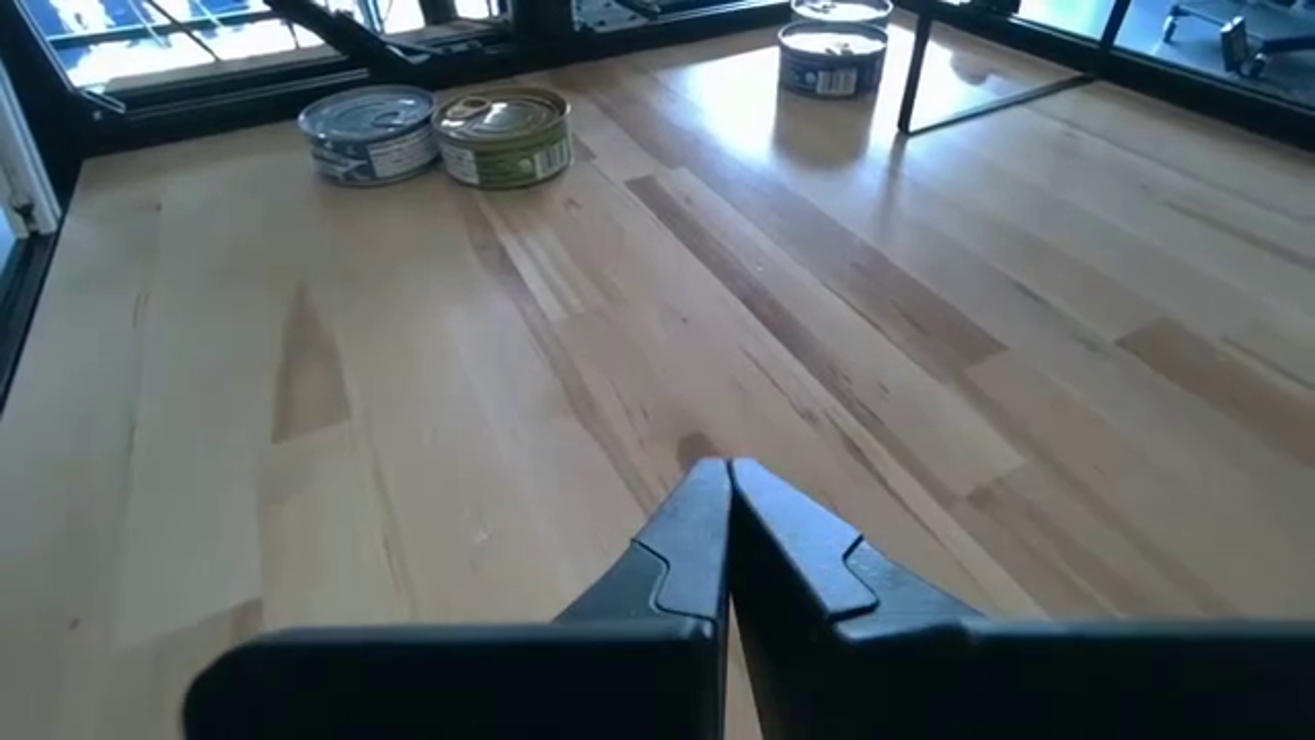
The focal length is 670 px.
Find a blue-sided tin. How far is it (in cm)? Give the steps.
Pixel: (366, 126)
Endpoints: (311, 143), (432, 128)
Size in pixels = √((432 - 311)² + (143 - 128)²) = 122 px
True size ≈ 7.2 cm
Depth = focal length × true size / size in pixels = 670 × 7.2 / 122 = 39.5 cm
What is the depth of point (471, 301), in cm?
33.1
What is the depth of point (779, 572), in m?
0.073
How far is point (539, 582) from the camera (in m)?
0.218
